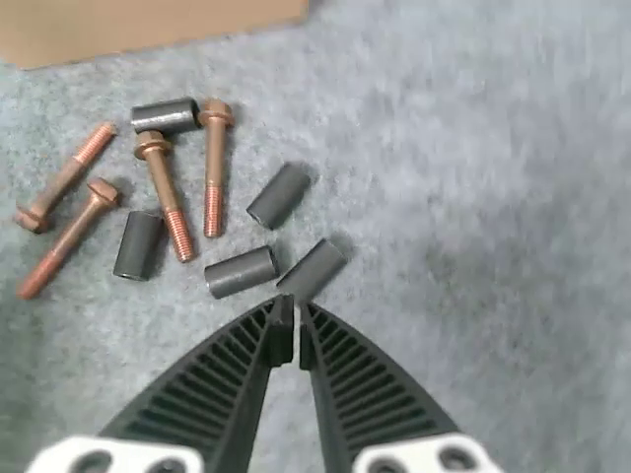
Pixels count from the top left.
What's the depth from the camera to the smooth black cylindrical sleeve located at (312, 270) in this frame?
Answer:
The depth is 8.4 in.
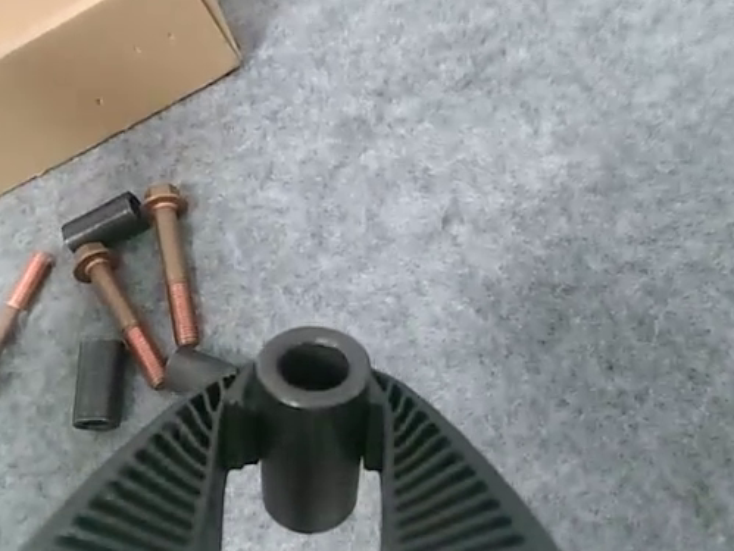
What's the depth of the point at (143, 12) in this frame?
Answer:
The depth is 10.9 in.
